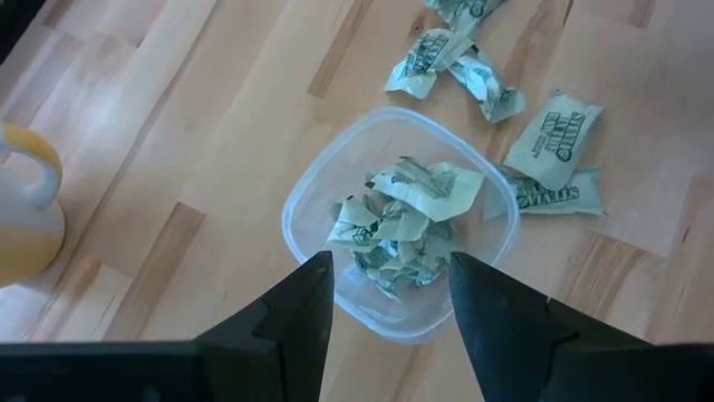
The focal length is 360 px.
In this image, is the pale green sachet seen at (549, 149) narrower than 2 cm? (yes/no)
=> No
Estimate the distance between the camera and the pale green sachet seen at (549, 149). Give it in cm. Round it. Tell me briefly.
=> Maybe 19 cm.
